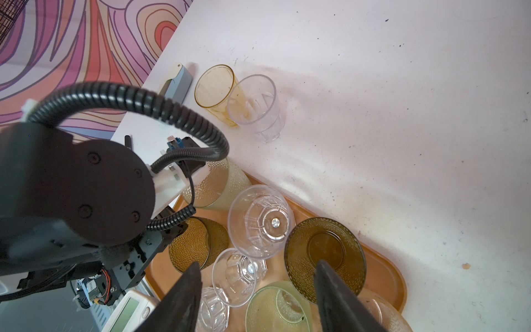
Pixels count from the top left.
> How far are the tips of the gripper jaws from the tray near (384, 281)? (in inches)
9.2
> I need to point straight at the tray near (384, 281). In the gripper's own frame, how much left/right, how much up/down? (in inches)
6.6 right; 5.6 down
